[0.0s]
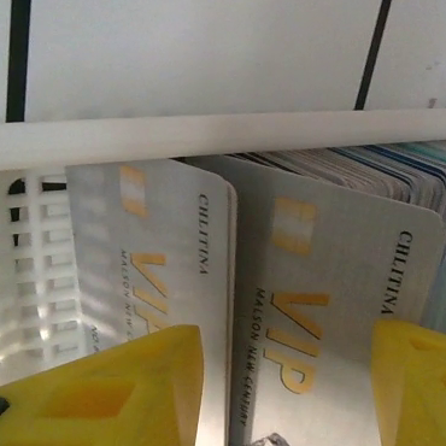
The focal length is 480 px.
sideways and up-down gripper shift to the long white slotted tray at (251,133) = Left 7 millimeters; up 37 millimeters.
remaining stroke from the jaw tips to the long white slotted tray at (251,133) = 20 millimeters.
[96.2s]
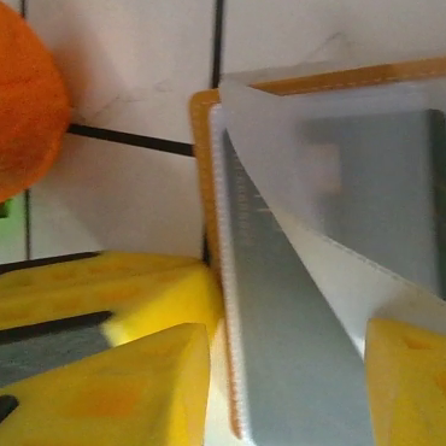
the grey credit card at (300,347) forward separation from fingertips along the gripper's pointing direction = 17 millimeters.
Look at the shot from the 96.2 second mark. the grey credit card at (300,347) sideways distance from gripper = Right 4 millimeters.
